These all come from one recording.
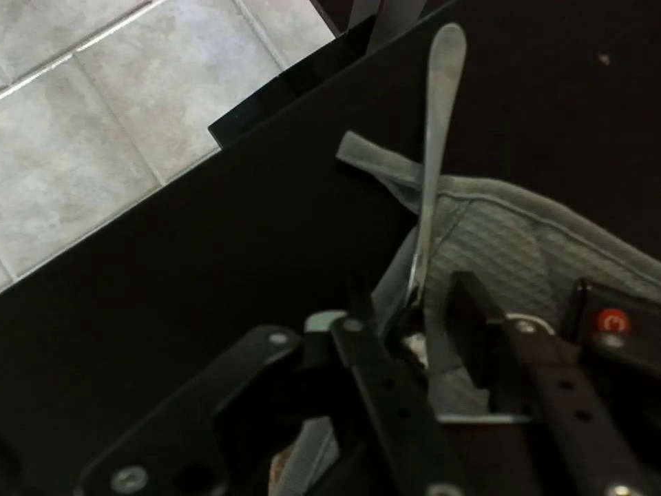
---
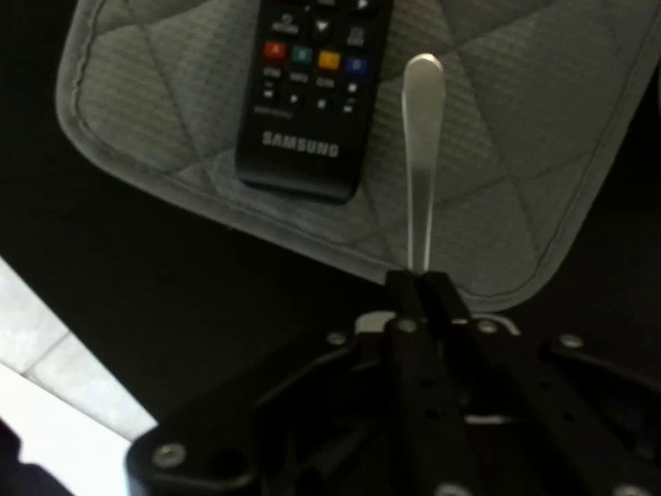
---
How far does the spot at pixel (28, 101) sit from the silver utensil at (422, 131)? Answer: 15.7 cm
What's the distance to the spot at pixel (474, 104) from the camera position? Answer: 19.0 cm
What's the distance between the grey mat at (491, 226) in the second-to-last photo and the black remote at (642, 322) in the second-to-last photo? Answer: 5.2 cm
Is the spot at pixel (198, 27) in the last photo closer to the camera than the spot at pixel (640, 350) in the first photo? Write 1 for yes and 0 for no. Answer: 0
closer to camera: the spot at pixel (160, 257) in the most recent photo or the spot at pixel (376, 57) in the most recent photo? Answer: the spot at pixel (376, 57) in the most recent photo
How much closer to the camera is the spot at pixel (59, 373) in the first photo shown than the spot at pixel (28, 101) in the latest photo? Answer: 3.2 cm
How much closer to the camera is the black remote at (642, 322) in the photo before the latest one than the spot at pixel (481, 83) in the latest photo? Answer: 3.9 cm
